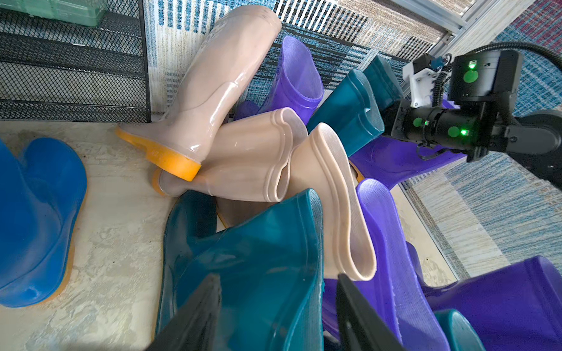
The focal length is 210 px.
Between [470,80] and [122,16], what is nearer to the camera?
[470,80]

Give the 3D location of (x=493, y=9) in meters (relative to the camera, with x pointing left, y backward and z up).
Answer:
(-0.564, -0.548, 0.414)

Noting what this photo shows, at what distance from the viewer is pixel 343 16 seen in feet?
1.577

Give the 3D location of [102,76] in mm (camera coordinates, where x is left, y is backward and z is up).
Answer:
(342, -393, 179)

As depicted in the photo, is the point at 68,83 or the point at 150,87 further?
the point at 150,87

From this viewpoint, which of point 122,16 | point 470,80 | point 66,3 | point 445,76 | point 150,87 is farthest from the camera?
point 150,87

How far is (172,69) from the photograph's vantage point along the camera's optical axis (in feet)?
1.477

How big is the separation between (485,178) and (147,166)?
878mm

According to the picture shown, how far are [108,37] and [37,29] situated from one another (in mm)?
90

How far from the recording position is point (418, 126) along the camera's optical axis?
1.195ft

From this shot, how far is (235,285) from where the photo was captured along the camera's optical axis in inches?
9.21

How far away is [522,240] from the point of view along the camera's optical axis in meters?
0.569

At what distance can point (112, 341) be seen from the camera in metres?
0.294

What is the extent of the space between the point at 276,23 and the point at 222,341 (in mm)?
373

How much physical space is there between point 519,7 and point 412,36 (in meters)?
0.227

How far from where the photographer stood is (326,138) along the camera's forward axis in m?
0.256

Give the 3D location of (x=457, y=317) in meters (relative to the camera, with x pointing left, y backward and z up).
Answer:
(-0.159, -0.199, -0.119)

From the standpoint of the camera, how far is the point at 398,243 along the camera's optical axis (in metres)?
0.216

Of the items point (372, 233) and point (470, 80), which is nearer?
point (372, 233)

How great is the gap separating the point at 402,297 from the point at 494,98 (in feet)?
0.899

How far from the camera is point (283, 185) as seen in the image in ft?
0.872

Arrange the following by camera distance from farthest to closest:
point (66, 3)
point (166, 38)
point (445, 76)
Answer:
point (166, 38), point (445, 76), point (66, 3)

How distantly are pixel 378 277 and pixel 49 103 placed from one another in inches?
19.64
